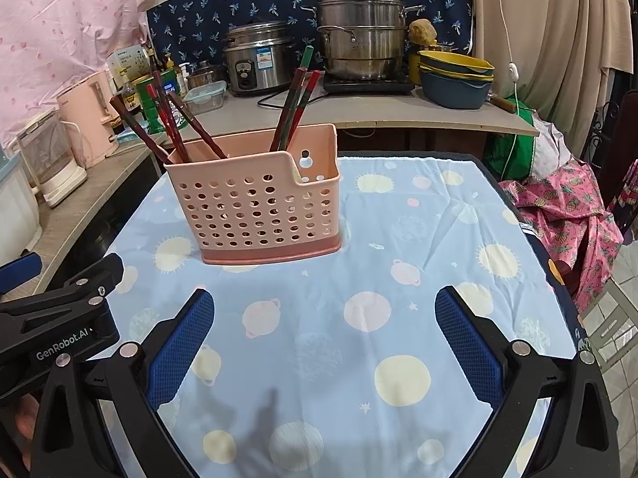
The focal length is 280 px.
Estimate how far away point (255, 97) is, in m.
0.858
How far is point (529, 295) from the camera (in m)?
0.255
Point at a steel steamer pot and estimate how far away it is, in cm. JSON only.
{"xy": [361, 17], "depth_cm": 62.0}
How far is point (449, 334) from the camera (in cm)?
8.6
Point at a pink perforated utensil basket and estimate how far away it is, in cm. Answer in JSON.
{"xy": [248, 210], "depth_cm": 28.5}
